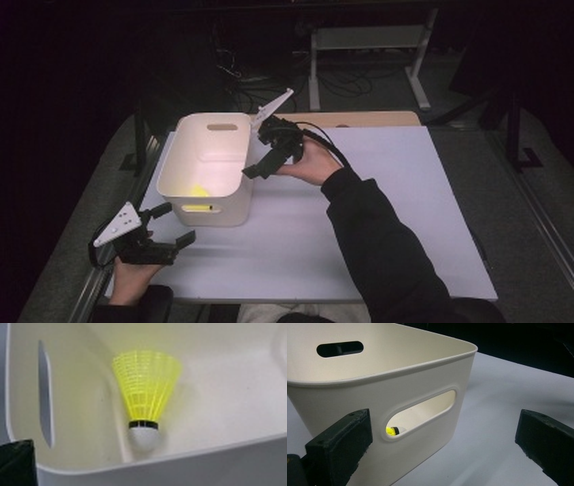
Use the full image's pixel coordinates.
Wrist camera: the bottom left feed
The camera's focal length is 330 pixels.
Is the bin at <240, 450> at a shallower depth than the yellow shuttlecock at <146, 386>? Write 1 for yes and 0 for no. 1
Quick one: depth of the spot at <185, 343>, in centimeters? Roughly 34 cm.
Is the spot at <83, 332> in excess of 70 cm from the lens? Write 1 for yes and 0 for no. 0
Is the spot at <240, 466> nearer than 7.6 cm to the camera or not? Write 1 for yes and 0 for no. 0
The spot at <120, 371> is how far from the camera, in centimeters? Roughly 30 cm.
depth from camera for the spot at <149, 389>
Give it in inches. Roughly 11 in.
